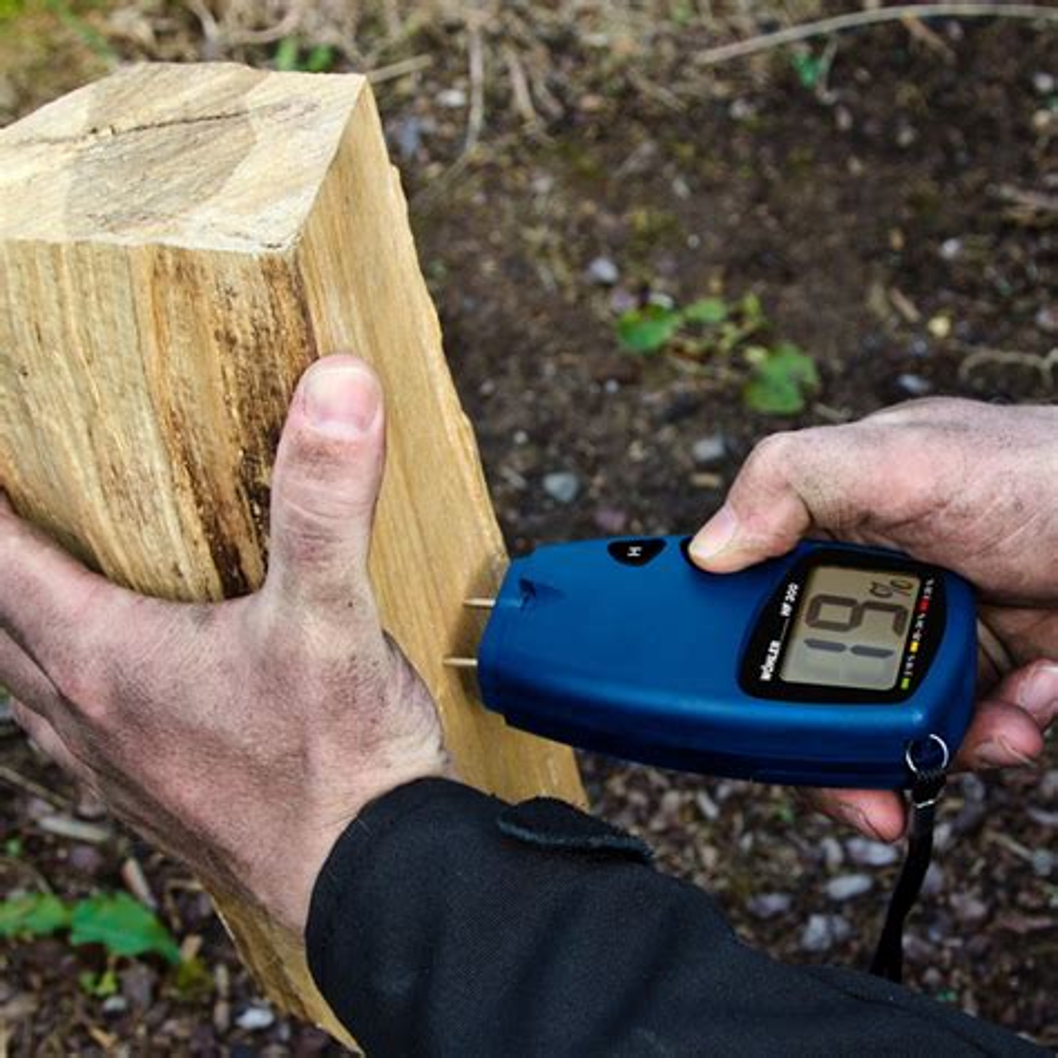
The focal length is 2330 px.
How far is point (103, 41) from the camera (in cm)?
110.6
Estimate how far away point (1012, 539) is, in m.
0.668
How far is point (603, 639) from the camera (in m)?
0.591
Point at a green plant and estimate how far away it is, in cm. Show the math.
Position in the image: (728, 344)
Edges: (628, 311), (818, 385)
Size in pixels = sqrt((818 - 628)^2 + (385 - 311)^2) = 204 px
Real size: about 8.8 cm
Depth = focal length * real size / size in pixels = 2330 * 8.8 / 204 = 100.5 cm
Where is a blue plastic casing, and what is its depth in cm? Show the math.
Position in the image: (697, 657)
Edges: (483, 639), (969, 701)
Size in pixels = sqrt((969 - 483)^2 + (701 - 639)^2) = 490 px
Real size: about 12.5 cm
Depth = focal length * real size / size in pixels = 2330 * 12.5 / 490 = 59.4 cm
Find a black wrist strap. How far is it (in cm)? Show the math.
Position in the image: (911, 862)
Edges: (887, 978), (938, 739)
Size in pixels = sqrt((938 - 887)^2 + (978 - 739)^2) = 244 px
Real size: about 6.7 cm
Depth = focal length * real size / size in pixels = 2330 * 6.7 / 244 = 64.0 cm
